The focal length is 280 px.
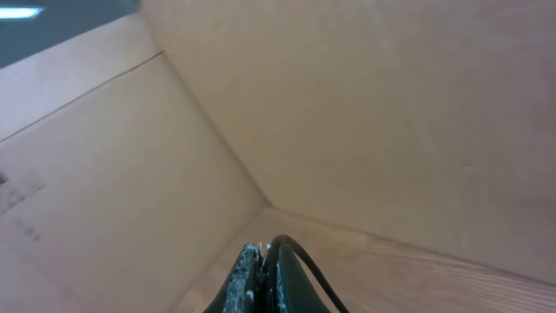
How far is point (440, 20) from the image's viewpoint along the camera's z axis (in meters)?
0.29

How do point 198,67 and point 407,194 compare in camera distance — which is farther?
point 198,67

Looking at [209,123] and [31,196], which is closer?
[31,196]

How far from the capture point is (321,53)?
429 mm

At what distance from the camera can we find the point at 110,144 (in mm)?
822

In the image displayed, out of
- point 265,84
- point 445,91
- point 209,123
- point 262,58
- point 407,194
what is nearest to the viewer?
point 445,91

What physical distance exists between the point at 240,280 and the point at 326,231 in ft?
2.50

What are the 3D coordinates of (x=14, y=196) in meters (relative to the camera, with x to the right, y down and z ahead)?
(-0.661, 0.105, 0.706)

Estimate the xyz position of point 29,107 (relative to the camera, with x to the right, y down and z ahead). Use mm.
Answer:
(-635, -123, 718)

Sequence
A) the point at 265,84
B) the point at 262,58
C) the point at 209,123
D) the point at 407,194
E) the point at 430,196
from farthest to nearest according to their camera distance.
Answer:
1. the point at 209,123
2. the point at 265,84
3. the point at 262,58
4. the point at 407,194
5. the point at 430,196

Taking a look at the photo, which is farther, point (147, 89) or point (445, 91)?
point (147, 89)

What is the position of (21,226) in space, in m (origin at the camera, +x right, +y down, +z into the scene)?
(-0.651, 0.182, 0.714)

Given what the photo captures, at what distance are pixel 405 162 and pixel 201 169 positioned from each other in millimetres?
703

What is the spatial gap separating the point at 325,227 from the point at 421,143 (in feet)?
1.50

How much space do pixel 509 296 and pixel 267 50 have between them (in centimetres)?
56.4

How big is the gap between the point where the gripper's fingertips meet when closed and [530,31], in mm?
313

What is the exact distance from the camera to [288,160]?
735mm

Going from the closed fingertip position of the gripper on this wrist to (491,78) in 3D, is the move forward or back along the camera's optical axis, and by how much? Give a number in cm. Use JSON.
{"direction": "forward", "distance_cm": 20.1}

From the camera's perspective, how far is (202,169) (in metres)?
0.98

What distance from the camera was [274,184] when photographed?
2.981 feet

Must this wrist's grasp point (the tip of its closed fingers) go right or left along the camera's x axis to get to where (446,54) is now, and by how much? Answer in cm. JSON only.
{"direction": "right", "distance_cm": 19.0}

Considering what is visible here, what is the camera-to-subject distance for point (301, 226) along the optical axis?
87.3 centimetres

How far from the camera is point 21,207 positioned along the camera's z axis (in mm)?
713

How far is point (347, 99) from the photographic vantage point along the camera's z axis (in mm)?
455

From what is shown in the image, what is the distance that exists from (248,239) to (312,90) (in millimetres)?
656

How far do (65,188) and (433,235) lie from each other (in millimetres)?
905

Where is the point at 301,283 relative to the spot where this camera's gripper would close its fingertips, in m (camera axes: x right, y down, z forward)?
(0.006, -0.004, -0.028)
